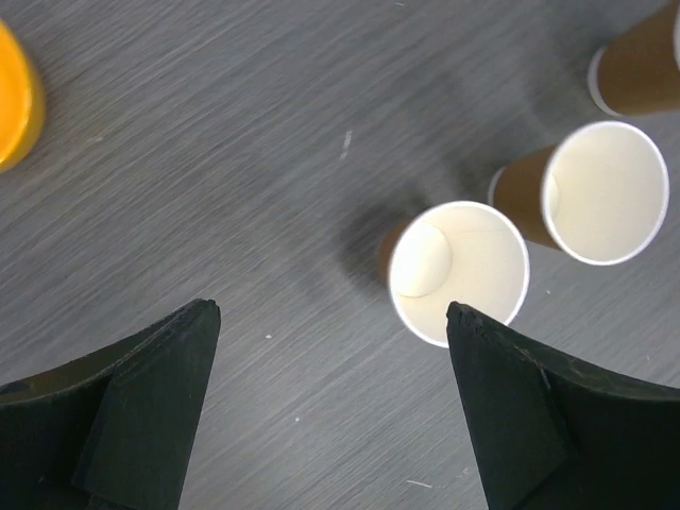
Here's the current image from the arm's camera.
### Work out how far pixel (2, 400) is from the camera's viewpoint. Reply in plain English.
I'd say 0.063 meters.

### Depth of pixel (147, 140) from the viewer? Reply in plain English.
Its depth is about 0.294 meters.

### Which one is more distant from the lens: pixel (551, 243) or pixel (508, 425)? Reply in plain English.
I'd go with pixel (551, 243).

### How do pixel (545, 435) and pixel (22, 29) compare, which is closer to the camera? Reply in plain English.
The nearer one is pixel (545, 435).

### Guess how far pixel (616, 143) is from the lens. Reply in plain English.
The depth is 0.265 meters.

